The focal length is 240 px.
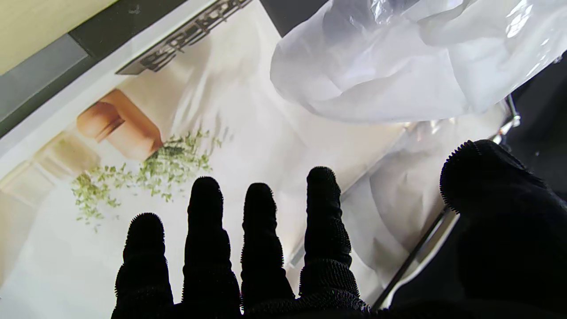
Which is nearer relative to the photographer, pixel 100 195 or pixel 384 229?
pixel 100 195

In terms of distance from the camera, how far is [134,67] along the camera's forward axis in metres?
0.484

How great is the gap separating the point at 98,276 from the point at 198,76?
0.457 metres

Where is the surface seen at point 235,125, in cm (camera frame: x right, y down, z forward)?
(-8.8, -8.1, 55.4)

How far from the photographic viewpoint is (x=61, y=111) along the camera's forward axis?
17.56 inches

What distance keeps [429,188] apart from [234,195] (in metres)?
0.694

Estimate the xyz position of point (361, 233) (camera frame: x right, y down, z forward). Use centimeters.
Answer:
(30.1, 25.0, 83.6)

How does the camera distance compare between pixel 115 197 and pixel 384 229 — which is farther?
pixel 384 229

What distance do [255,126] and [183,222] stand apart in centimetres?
26.6

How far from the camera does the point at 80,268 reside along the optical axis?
468 mm

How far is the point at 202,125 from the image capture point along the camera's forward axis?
53.0 cm

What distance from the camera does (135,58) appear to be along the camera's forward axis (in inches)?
19.07

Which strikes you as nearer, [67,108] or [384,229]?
[67,108]

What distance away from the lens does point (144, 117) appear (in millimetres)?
492

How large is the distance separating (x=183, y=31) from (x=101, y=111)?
0.235 m

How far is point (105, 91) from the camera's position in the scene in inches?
18.43

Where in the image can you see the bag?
(398, 67)

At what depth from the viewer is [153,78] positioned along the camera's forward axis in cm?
49.7
